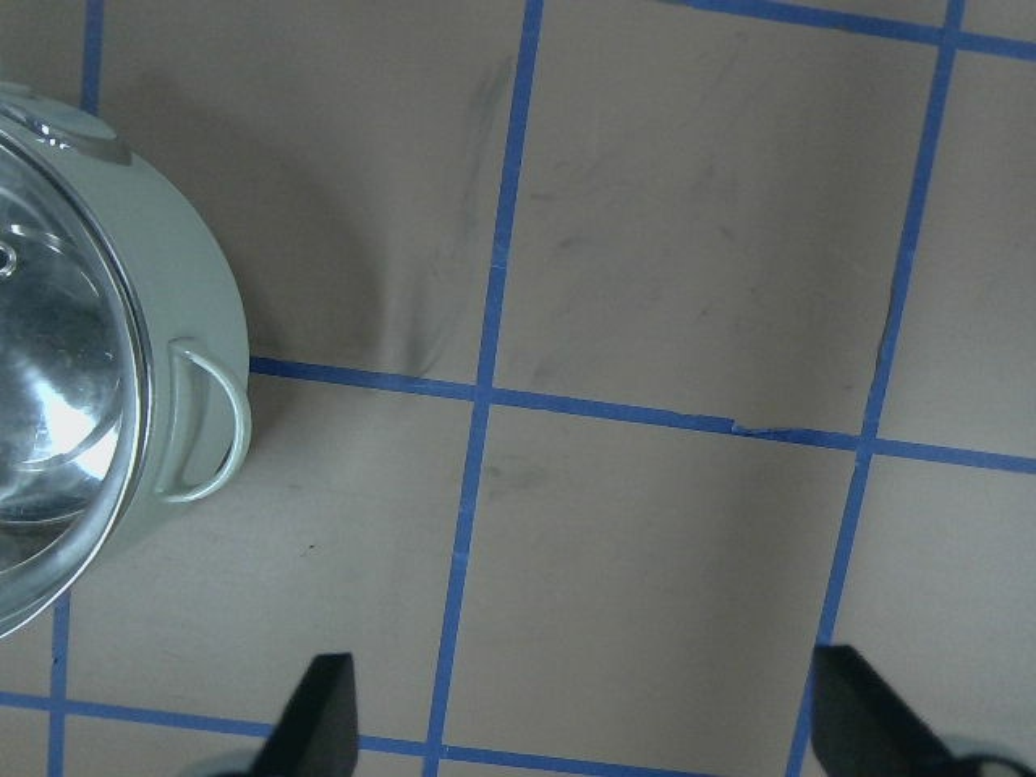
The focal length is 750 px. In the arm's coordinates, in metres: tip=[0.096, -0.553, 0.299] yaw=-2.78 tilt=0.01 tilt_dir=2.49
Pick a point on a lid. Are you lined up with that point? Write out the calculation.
Lid: at (70, 384)
Where the gripper would land: (541, 435)
Gap right in the image: about -0.259 m
Gap up in the image: about 0.040 m
Image right, in the arm's axes = (cos(yaw), sin(yaw)) = (cos(-2.78), sin(-2.78)) = (-0.935, -0.354)
Image up, in the arm's axes = (-sin(yaw), cos(yaw)) = (0.354, -0.935)
Move = gap right * image right + gap up * image up = -0.259 * (-0.935, -0.354) + 0.040 * (0.354, -0.935) = (0.256, 0.054) m
New position = tip + move = (0.096, -0.553) + (0.256, 0.054) = (0.352, -0.499) m
Distance to move = sqrt(0.256^2 + 0.054^2) = 0.262 m
Lined up (within 0.02 m)? 0.262 >= 0.02, so no
